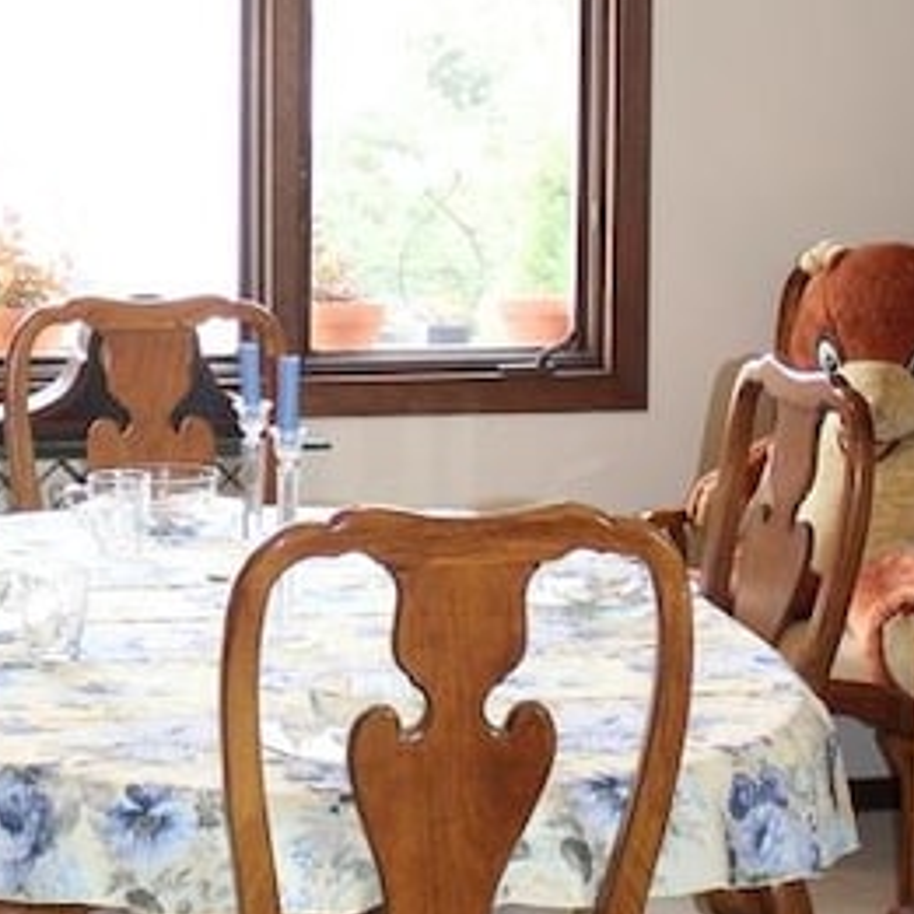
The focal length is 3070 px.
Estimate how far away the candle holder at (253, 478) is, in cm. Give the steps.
Endpoints: (256, 403), (254, 543)
True size ≈ 18.5 cm
Size in pixels = sqrt((256 - 254)^2 + (543 - 403)^2) = 140 px
Distance from the camera = focal length * true size / size in pixels = 3070 * 18.5 / 140 = 405.7 cm
